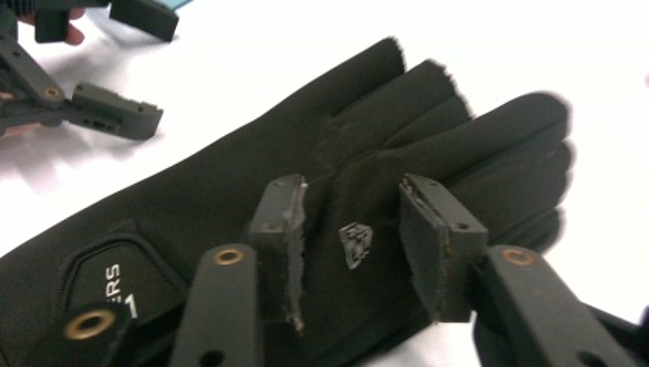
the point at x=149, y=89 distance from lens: 21.5 cm
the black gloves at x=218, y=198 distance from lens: 14.1 cm
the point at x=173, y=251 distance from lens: 12.8 cm
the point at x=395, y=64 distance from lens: 16.3 cm
